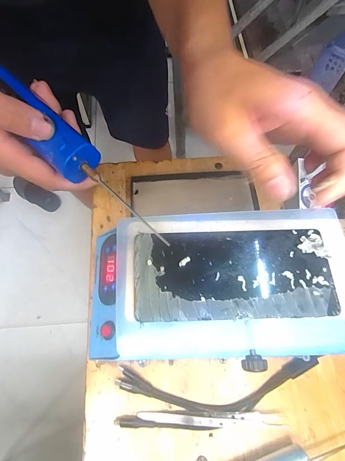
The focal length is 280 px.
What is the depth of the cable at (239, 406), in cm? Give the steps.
Edges: (121, 371), (319, 362)
Real size across the view ≈ 21.0 cm
Apparent size = sqrt((319 - 121)^2 + (371 - 362)^2) = 198 px
Depth = focal length * real size / apparent size = 280 * 21.0 / 198 = 29.7 cm
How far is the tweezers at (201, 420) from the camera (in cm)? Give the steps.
Edges: (141, 419), (284, 419)
Real size across the view ≈ 14.7 cm
Apparent size = 284 - 141 = 143 px
Depth = focal length * real size / apparent size = 280 * 14.7 / 143 = 28.8 cm
